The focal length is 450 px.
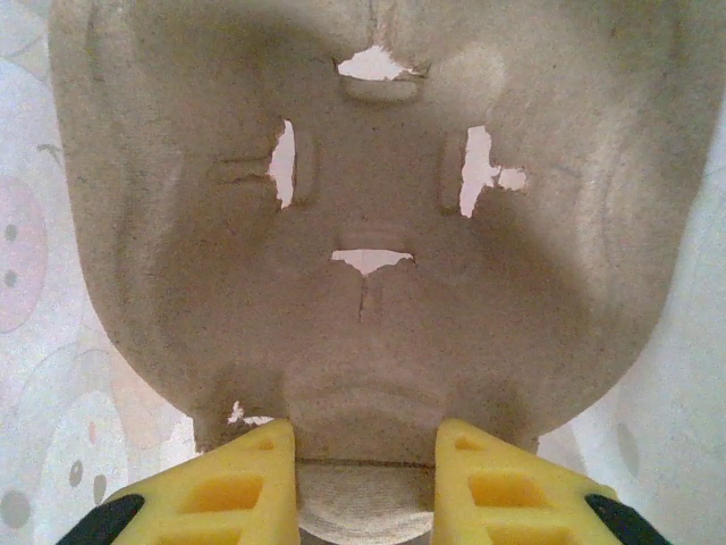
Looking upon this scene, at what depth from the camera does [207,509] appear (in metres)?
0.070

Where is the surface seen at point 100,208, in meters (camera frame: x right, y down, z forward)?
(-0.045, -0.012, 0.077)

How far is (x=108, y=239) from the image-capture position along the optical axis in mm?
78

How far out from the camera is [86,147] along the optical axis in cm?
7.4

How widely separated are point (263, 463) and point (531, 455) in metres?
0.045

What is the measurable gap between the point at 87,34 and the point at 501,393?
0.323 feet

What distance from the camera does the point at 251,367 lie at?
92 millimetres

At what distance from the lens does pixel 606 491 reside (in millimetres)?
65

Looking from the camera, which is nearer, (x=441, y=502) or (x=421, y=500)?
(x=441, y=502)

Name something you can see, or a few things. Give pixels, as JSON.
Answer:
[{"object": "grey-brown moulded pulp cup carrier", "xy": [363, 228]}]

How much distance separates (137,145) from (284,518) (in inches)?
2.58

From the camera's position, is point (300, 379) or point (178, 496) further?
point (300, 379)

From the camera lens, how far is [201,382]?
0.090m

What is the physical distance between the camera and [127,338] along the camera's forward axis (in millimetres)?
83

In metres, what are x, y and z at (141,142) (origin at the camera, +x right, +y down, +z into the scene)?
(-0.039, -0.024, 0.077)

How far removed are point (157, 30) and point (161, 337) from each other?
0.055m

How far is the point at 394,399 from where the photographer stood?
0.086m
